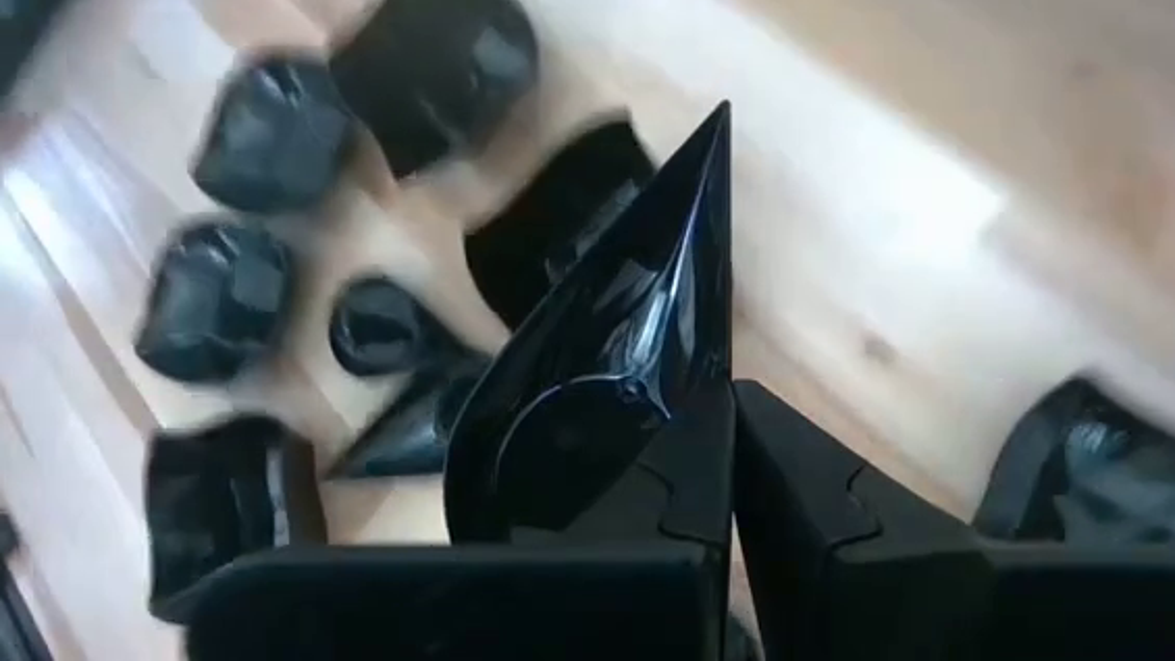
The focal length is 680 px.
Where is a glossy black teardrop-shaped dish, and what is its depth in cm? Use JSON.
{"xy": [223, 275], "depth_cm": 32.9}
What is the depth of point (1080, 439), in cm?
20.9
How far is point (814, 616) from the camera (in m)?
0.07
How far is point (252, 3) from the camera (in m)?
0.38
